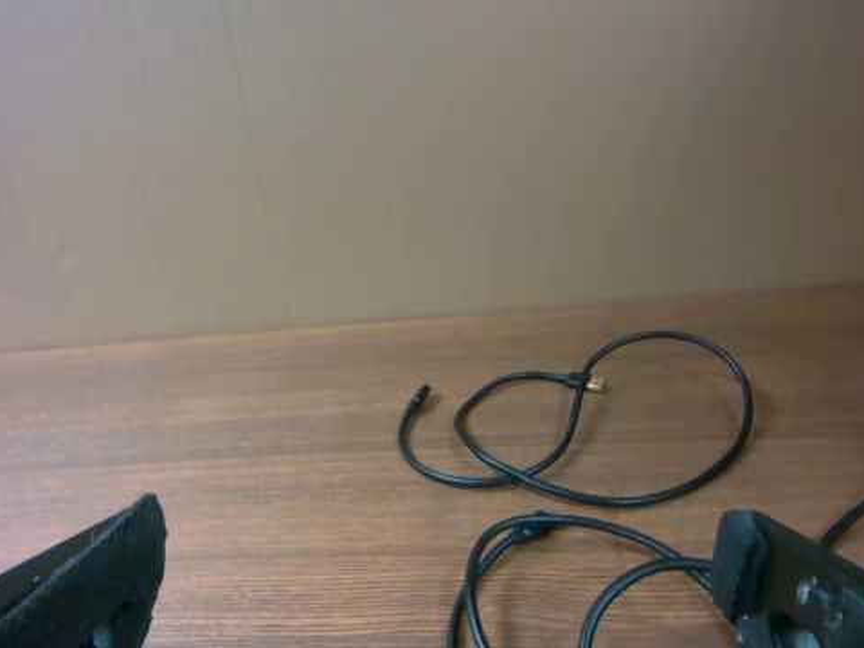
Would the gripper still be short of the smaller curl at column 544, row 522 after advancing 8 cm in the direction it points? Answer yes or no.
yes
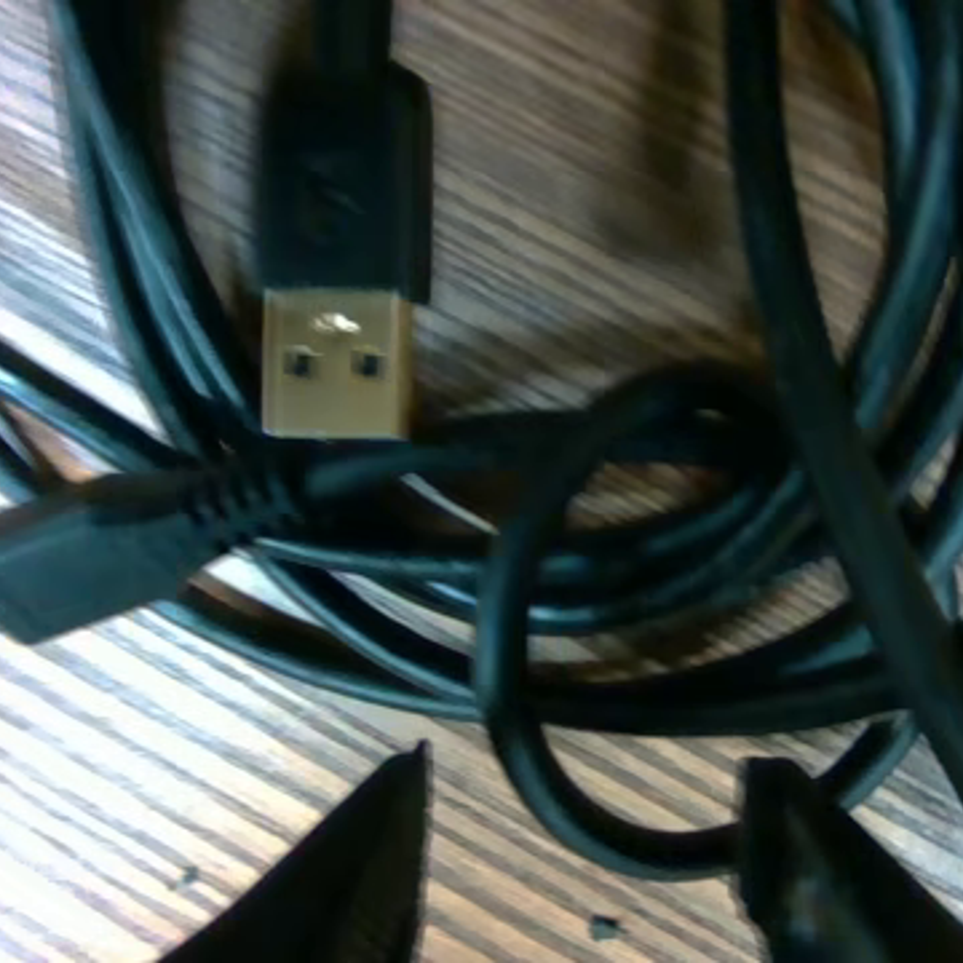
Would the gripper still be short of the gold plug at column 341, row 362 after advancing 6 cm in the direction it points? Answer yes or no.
no
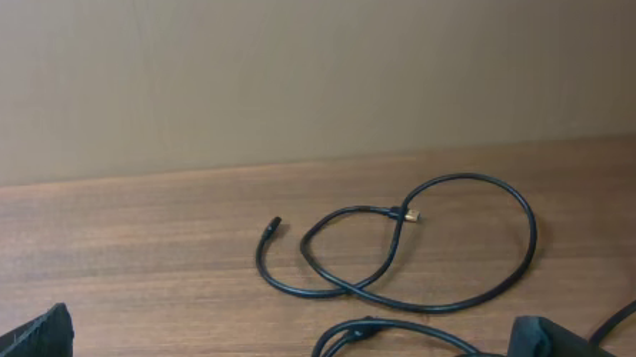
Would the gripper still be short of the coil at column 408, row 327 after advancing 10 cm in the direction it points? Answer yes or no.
yes
